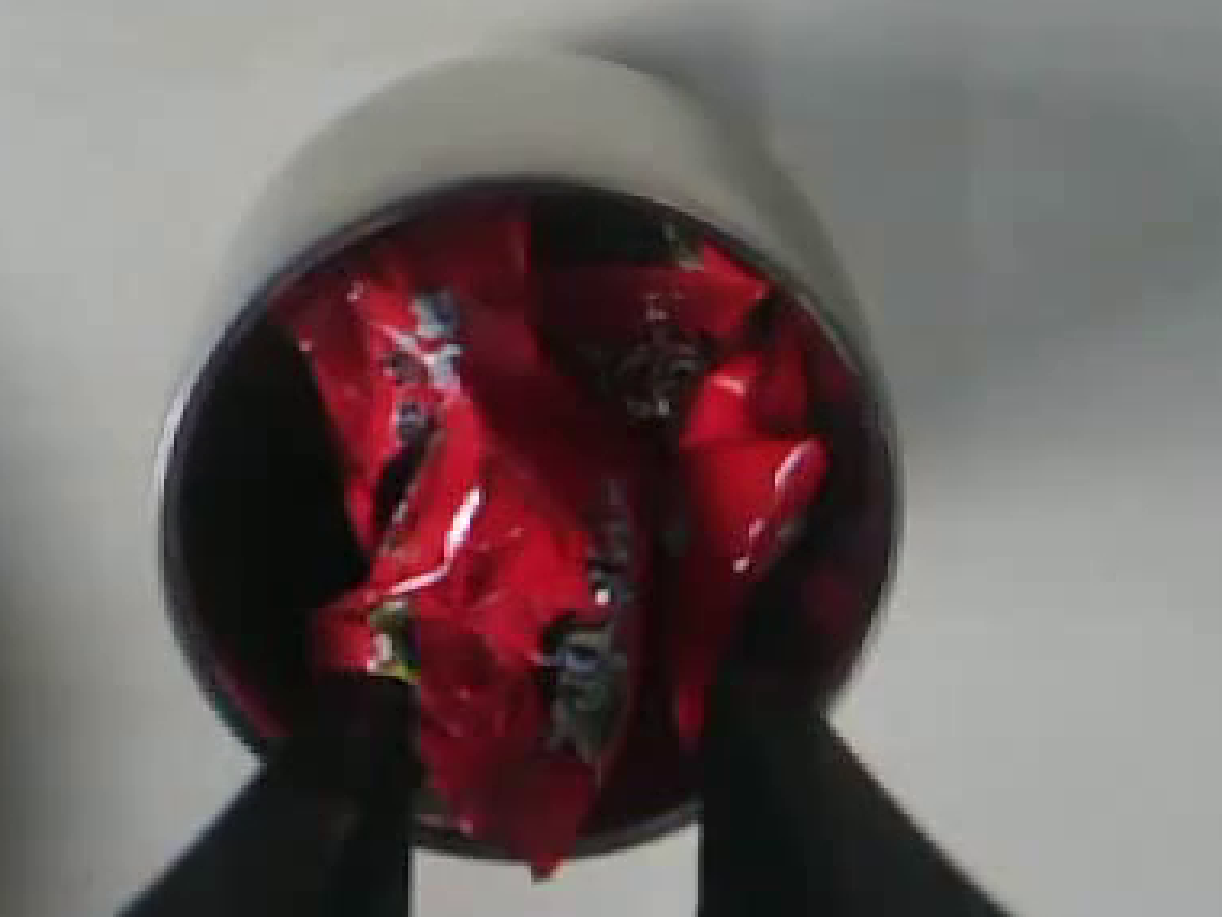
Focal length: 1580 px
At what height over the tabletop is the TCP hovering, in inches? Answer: 4.1 inches
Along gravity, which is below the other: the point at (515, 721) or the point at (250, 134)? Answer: The point at (250, 134)
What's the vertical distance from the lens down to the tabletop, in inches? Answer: 8.2 inches
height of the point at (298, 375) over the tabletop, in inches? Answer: 2.7 inches
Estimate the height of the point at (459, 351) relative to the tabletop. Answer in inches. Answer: 2.8 inches
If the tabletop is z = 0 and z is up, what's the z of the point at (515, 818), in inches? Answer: 3.4 inches
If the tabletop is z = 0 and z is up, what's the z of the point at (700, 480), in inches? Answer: 2.7 inches
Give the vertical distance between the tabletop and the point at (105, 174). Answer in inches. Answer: 0.0 inches
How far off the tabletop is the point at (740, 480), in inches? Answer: 2.7 inches
